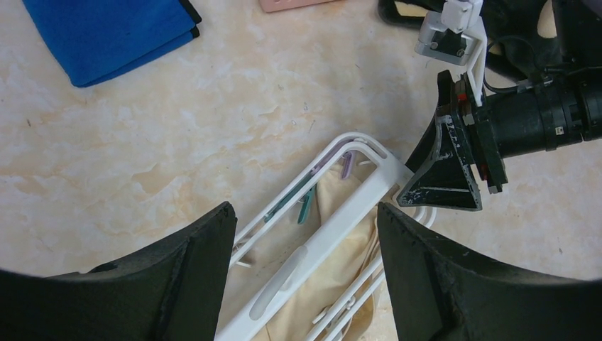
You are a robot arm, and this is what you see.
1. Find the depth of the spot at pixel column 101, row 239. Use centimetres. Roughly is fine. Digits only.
30
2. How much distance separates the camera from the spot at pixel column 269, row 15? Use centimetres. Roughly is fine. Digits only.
38
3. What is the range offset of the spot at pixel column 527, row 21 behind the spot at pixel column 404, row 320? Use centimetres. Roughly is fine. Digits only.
27
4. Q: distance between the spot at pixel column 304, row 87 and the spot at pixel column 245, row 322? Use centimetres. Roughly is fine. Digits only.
26
